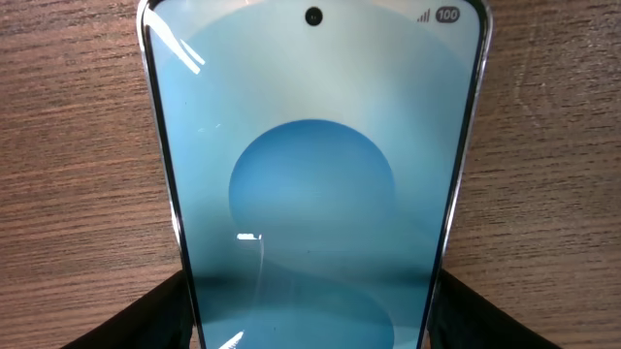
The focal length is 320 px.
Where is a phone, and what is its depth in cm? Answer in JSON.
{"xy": [315, 91], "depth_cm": 6.6}
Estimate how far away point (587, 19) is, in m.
0.071
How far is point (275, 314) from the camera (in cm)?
8.6
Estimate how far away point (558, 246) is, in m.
0.095
